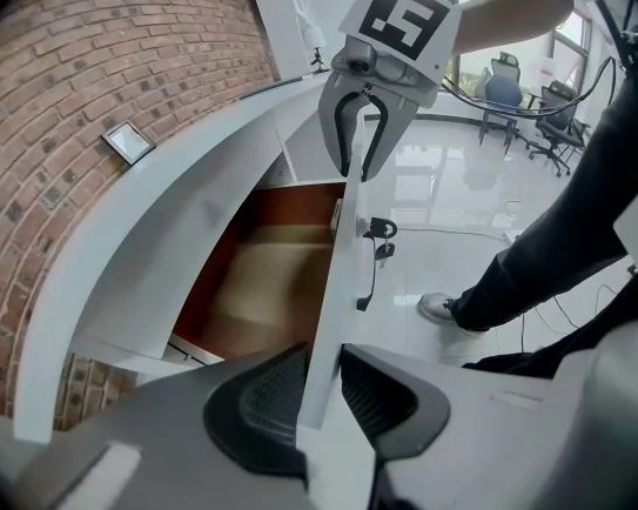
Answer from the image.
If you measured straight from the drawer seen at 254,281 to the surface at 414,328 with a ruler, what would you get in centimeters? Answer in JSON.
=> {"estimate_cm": 63.0}
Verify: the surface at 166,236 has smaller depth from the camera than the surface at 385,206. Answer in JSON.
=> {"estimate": true}
